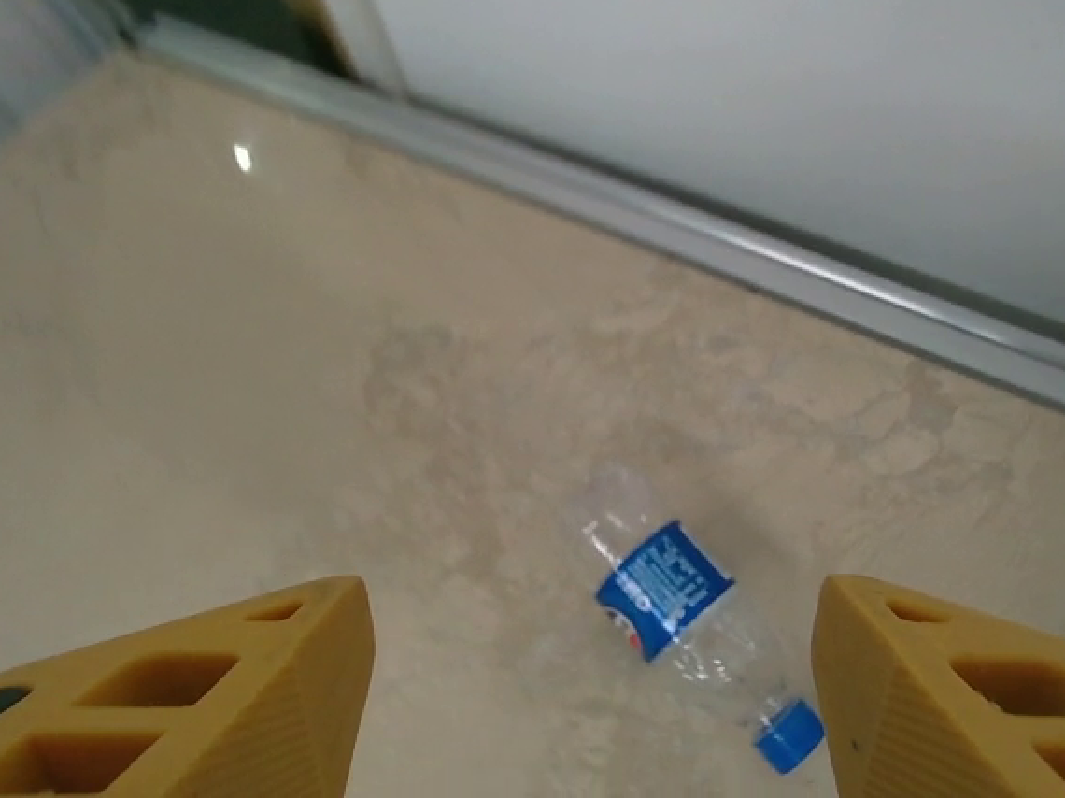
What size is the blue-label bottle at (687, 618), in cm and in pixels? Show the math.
Real size ≈ 16.3 cm
Opposite edges: (578, 495), (808, 755)
Size in the image = √((808 − 578)² + (755 − 495)²) = 347 px
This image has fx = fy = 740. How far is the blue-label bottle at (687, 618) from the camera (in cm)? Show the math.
Distance = focal length × real size ÷ size in the image = 740 × 16.3 ÷ 347 = 34.8 cm
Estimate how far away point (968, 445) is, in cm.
41.0
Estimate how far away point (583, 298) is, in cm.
49.2
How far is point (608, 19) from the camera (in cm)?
50.2
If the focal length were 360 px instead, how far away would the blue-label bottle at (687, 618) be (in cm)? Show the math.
Distance = focal length × real size ÷ size in the image = 360 × 16.3 ÷ 347 = 16.9 cm
